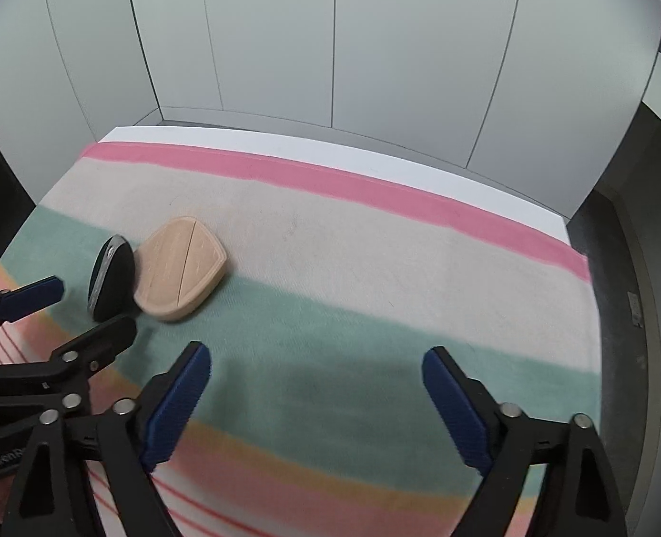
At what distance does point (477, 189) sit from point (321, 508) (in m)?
0.246

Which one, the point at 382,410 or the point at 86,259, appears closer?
the point at 382,410

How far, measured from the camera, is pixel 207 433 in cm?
11.7

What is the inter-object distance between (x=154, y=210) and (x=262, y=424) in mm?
174

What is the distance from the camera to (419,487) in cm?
10.7

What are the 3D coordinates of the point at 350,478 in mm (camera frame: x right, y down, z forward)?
(11, 97, 110)

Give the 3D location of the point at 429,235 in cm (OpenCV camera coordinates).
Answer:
(6.7, -2.2, 18.8)

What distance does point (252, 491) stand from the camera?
10.4cm

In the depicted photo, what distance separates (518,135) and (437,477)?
888 mm

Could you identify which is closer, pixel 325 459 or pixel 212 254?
pixel 325 459

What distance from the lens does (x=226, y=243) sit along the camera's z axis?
0.179 metres

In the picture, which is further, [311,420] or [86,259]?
[86,259]

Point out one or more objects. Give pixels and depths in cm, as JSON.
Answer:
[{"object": "white table", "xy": [264, 138], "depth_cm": 24.5}, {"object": "striped cloth", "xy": [360, 262], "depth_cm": 17.5}]

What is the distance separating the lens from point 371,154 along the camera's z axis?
0.234 m

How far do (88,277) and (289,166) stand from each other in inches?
7.05

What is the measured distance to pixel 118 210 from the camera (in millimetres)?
194

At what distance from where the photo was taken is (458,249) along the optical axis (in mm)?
183

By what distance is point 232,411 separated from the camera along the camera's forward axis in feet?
0.409
